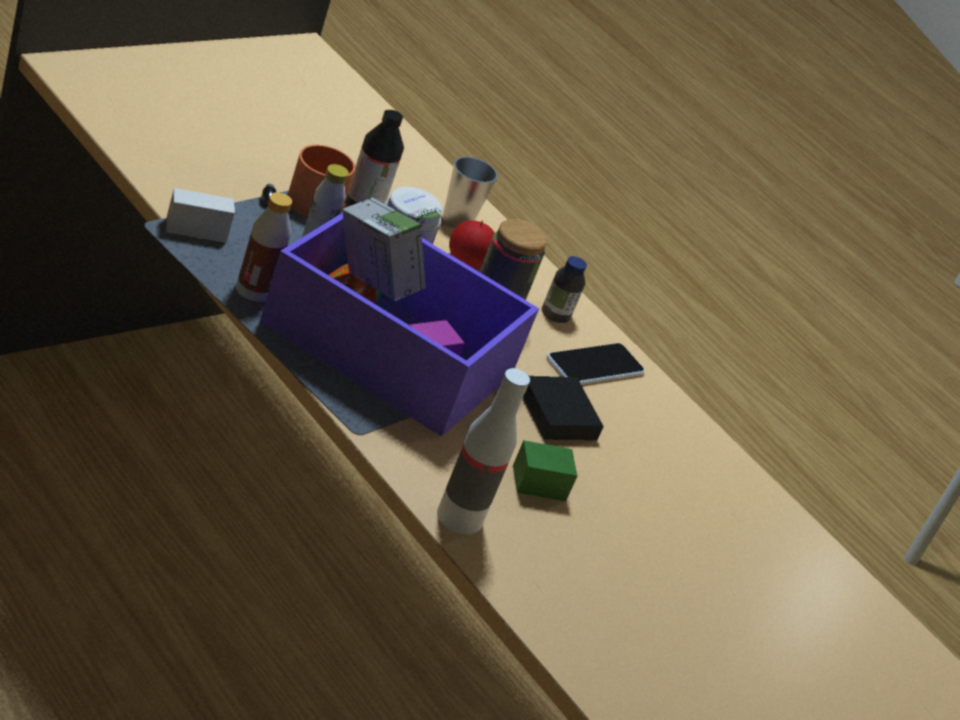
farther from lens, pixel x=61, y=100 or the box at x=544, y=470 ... Pixel x=61, y=100.
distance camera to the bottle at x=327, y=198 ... 2.56m.
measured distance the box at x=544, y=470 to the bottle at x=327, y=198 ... 0.54m.
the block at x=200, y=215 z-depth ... 2.53m.
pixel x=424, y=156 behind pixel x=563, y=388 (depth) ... 0.44m.
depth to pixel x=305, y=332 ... 2.42m.
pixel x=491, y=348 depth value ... 2.35m.
